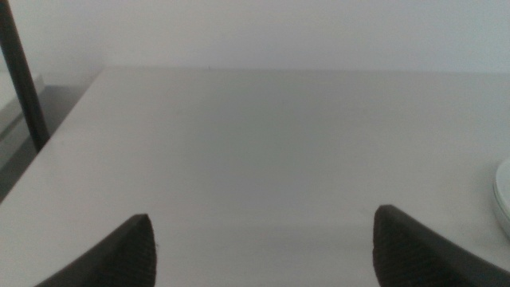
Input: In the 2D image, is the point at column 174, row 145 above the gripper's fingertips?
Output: Yes.
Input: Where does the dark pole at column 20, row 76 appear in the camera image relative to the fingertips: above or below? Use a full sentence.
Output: In the camera image, the dark pole at column 20, row 76 is above the fingertips.
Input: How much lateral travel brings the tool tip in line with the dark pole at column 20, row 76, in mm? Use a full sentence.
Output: The left/right displacement of the dark pole at column 20, row 76 relative to the tool tip is 268 mm to the left.
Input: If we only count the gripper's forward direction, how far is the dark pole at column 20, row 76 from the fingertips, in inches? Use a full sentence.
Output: Counting only the direction the gripper points, the dark pole at column 20, row 76 is ahead of the jaw tips by 12.2 in.
